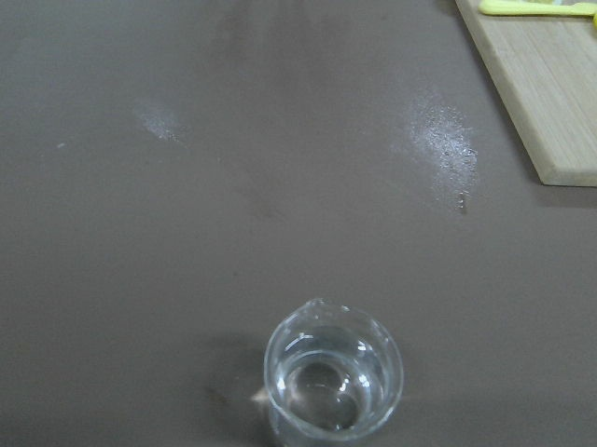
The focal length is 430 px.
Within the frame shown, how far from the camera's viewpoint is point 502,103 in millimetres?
360

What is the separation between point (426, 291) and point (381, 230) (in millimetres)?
48

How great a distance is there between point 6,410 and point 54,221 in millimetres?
111

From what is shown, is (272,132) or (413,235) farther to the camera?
(272,132)

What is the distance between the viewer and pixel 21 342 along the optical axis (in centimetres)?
21.7

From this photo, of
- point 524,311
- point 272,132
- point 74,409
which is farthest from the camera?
point 272,132

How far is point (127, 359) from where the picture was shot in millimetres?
214

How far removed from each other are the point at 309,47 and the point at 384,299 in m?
0.262

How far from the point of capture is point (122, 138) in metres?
0.313

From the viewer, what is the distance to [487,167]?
312 millimetres

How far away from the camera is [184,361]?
215 millimetres

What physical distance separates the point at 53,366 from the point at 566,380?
0.256 metres

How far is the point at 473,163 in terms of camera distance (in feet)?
1.028

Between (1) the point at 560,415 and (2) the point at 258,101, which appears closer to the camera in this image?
(1) the point at 560,415

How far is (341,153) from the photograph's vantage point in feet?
1.030

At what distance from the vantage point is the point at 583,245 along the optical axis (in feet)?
0.891

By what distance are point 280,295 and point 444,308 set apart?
0.300 ft

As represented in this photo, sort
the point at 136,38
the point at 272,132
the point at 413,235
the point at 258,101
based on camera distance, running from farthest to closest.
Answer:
the point at 136,38 → the point at 258,101 → the point at 272,132 → the point at 413,235

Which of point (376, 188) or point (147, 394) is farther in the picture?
point (376, 188)

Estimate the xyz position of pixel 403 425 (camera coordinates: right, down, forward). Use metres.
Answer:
(0.048, 0.095, 0.201)

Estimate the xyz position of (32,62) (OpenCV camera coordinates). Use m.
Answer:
(-0.228, -0.136, 0.366)

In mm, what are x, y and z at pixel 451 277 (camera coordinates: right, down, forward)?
(89, 33, 252)

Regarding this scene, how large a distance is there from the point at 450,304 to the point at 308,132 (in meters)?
0.162
